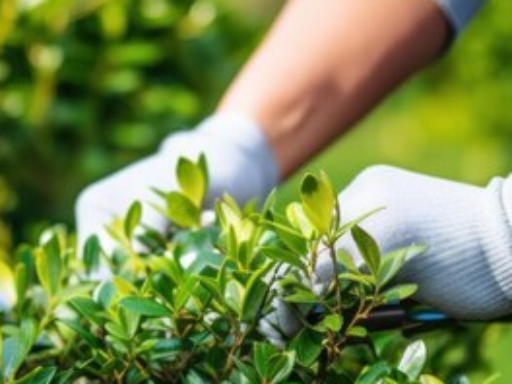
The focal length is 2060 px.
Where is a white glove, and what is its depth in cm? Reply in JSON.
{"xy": [160, 171], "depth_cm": 135.2}
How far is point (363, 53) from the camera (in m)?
1.425
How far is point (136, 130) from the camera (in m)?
1.805
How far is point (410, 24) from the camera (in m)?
1.441
